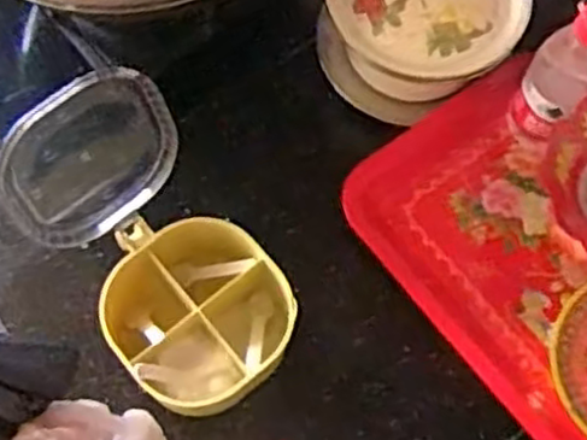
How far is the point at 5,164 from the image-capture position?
60.0cm

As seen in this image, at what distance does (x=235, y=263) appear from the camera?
2.430 feet

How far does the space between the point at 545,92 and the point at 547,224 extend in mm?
123

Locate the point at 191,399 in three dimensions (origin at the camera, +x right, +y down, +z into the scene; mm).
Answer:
(-79, 139, 665)

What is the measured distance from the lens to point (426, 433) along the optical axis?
2.416 ft

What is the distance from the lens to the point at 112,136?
642 millimetres

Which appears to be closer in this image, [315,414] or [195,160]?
[315,414]

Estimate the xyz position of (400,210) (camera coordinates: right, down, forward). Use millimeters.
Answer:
(98, -9, 798)

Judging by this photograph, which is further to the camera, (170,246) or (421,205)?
(421,205)

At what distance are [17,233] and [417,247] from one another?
1.220 ft

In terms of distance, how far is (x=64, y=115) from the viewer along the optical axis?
0.598 metres

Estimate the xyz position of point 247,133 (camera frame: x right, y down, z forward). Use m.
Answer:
(-0.046, -0.086, 0.856)

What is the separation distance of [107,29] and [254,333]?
346 mm

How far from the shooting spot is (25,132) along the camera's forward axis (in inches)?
23.18

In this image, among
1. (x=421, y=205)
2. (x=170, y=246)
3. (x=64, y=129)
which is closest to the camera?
(x=64, y=129)

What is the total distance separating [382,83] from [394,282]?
201 mm

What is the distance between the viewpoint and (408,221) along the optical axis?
2.611 feet

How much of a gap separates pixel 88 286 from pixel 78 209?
122 mm

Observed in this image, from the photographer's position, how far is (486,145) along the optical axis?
82.8 cm

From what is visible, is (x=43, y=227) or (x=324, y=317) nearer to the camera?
(x=43, y=227)

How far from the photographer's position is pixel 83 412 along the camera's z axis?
1.660 ft

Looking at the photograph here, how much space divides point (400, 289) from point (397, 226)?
59mm

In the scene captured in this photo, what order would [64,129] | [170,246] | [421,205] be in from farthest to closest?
[421,205] > [170,246] > [64,129]
